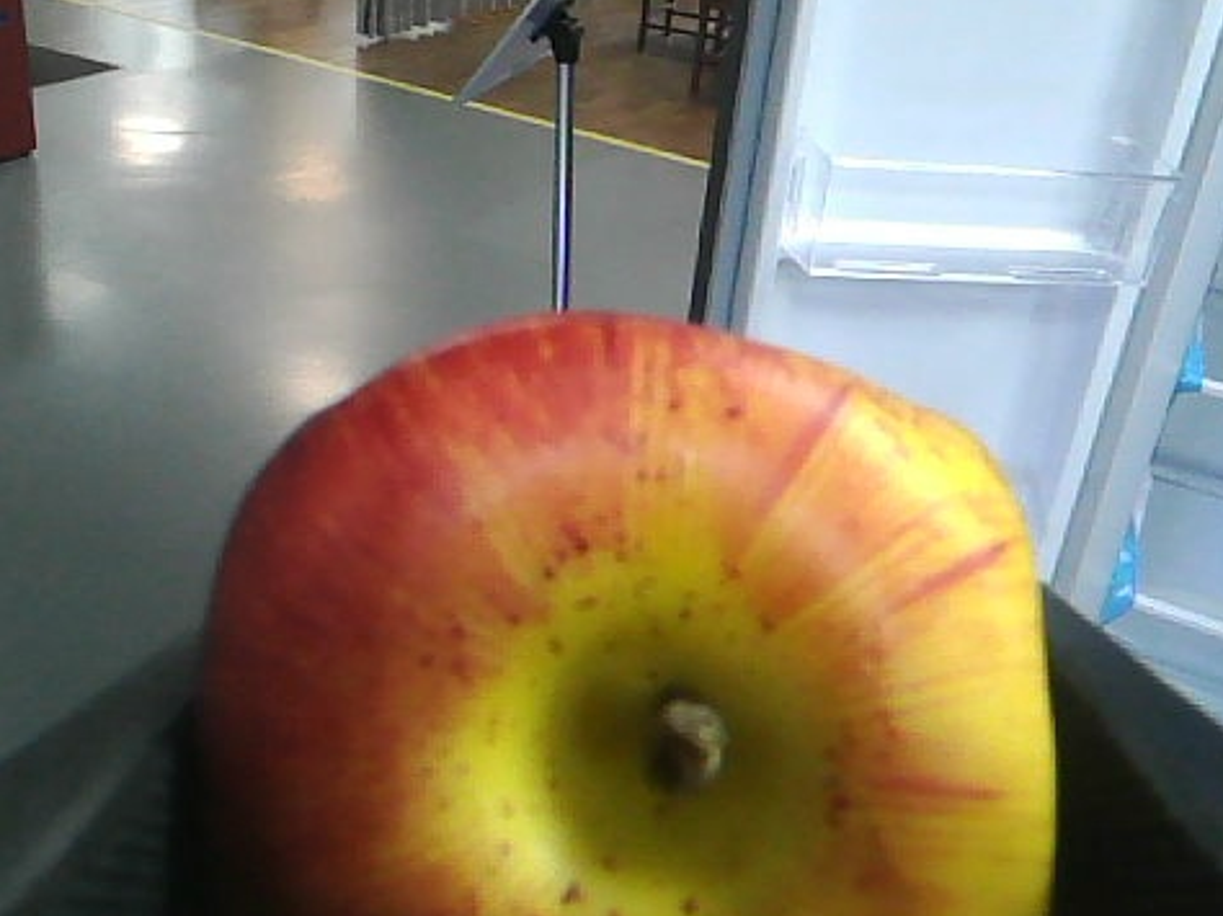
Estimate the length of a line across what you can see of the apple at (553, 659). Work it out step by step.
True span: about 6.1 cm
Edges: (205, 659), (1043, 659)
Span in pixels = 1043 - 205 = 838 px
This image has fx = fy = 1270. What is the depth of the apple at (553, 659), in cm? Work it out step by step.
Distance = focal length * true span / span in pixels = 1270 * 6.1 / 838 = 9.2 cm
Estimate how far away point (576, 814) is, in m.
0.089
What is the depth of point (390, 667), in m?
0.087
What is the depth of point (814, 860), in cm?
8.7
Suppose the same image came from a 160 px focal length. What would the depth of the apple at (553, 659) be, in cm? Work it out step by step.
Distance = focal length * true span / span in pixels = 160 * 6.1 / 838 = 1.2 cm
